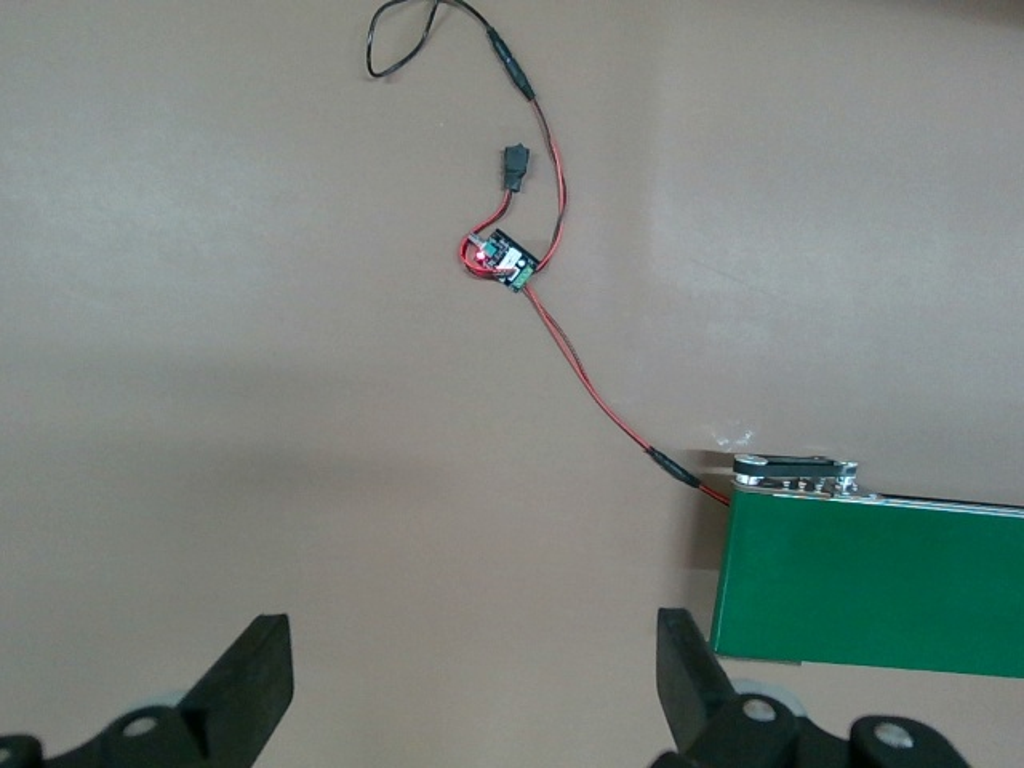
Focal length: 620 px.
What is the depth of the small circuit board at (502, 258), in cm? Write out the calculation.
Actual span: about 5.0 cm
Edges: (484, 243), (529, 279)
Apparent span = sqrt((529 - 484)^2 + (279 - 243)^2) = 58 px
Distance = focal length * actual span / apparent span = 620 * 5.0 / 58 = 53.4 cm
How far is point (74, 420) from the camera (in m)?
0.565
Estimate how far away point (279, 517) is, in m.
0.584
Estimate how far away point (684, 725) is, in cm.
12.7
